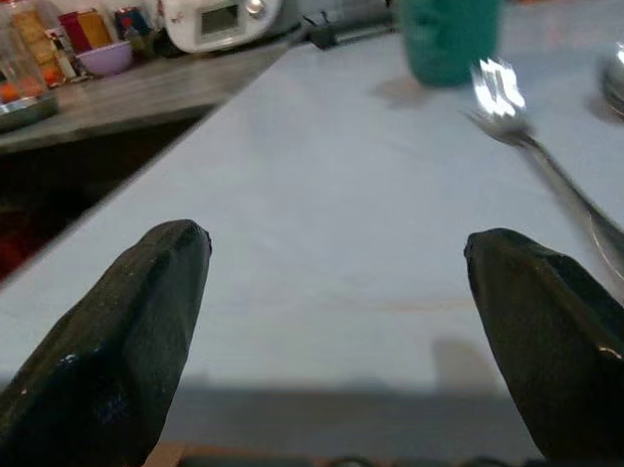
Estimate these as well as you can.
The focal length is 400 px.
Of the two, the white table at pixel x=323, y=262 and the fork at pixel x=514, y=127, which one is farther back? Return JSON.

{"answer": "fork"}

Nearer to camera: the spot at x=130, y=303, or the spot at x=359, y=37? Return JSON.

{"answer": "spot at x=130, y=303"}

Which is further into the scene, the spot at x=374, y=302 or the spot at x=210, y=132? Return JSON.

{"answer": "spot at x=210, y=132"}

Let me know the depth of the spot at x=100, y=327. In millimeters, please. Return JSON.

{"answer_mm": 59}

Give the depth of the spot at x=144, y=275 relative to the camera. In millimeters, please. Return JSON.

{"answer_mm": 69}

